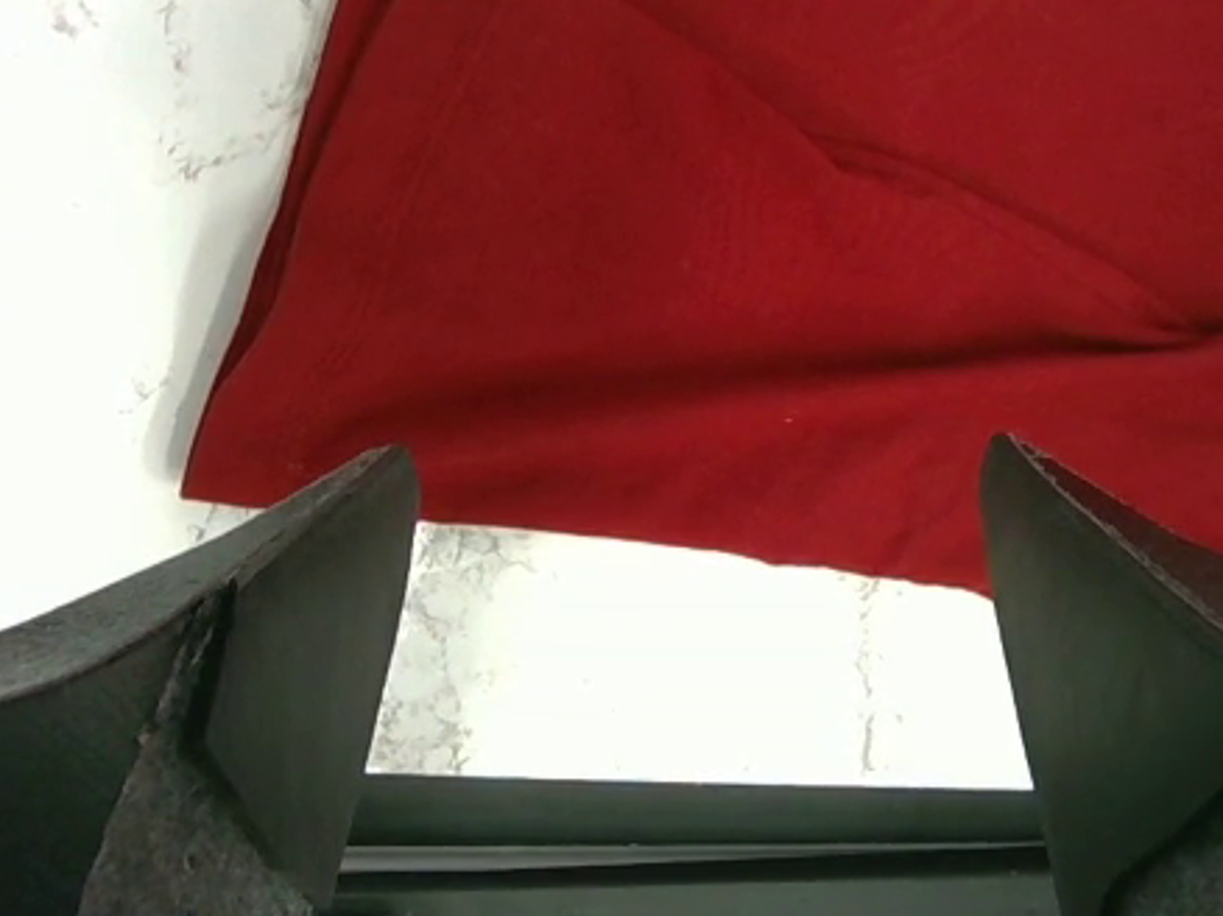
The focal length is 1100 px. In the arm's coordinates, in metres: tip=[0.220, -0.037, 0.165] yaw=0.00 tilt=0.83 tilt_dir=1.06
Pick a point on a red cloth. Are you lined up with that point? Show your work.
Red cloth: at (866, 65)
Going straight down, the gripper lands at: (421, 307)
Error right in the picture ≈ 0.138 m
Error up in the picture ≈ 0.063 m
Picture right, in the arm's axes = (cos(yaw), sin(yaw)) = (cos(0.00), sin(0.00)) = (1.000, 0.000)
Picture up, in the arm's axes = (-sin(yaw), cos(yaw)) = (0.000, 1.000)
Move = error right · picture right + error up · picture up = 0.138 · (1.000, 0.000) + 0.063 · (0.000, 1.000) = (0.138, 0.063) m
Goal = tip + move = (0.220, -0.037) + (0.138, 0.063) = (0.358, 0.026) m
Length of the move = √(0.138² + 0.063²) = 0.152 m
Lined up (within 0.02 m)? 0.152 ≥ 0.02, so no
